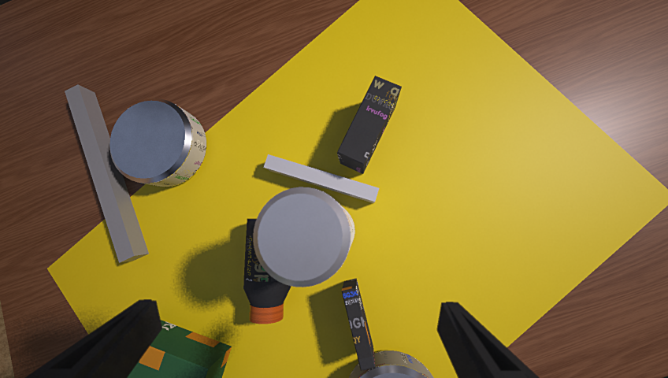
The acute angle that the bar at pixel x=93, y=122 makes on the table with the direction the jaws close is 65 degrees.
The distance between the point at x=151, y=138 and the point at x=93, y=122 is 9 centimetres.
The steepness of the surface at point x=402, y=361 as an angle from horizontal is 90 degrees.
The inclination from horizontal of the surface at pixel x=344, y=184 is 0 degrees.
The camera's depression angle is 81 degrees.
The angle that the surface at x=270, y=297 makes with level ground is 36 degrees.
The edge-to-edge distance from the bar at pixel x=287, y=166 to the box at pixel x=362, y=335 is 7 centimetres.
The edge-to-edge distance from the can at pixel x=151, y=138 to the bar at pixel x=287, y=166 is 7 centimetres.
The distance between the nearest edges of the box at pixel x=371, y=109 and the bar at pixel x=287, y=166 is 1 centimetre.
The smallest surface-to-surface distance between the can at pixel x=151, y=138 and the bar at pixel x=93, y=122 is 2 centimetres.
